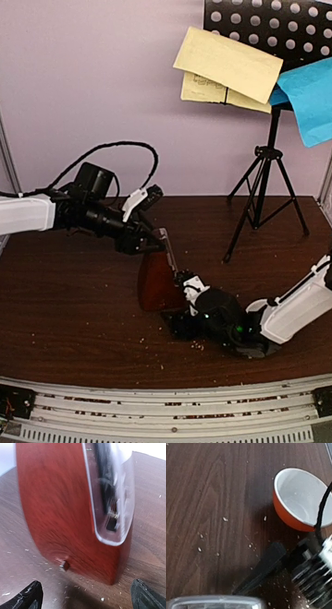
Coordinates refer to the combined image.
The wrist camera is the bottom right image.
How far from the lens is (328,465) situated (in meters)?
0.54

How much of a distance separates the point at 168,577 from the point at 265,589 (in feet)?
0.43

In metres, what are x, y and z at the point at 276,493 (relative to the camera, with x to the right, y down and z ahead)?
(0.041, -0.048, 0.332)

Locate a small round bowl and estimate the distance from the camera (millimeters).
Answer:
[305,498], 400 millimeters

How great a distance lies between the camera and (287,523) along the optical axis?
0.35 metres

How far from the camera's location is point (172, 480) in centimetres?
35.2

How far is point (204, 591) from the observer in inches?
10.85

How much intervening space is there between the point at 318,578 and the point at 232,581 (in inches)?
6.42

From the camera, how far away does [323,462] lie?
21.18 inches

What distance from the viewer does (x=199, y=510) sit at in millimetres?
338

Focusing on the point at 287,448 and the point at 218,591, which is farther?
the point at 287,448

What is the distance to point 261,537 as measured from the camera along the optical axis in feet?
1.15

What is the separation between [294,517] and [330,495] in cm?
10.1

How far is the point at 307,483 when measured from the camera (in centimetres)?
39.1

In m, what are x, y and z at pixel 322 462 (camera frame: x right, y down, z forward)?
(0.190, -0.156, 0.537)

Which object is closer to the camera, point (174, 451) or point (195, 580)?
point (195, 580)

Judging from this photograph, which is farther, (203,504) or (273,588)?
(203,504)

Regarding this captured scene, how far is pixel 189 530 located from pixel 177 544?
0.097 ft
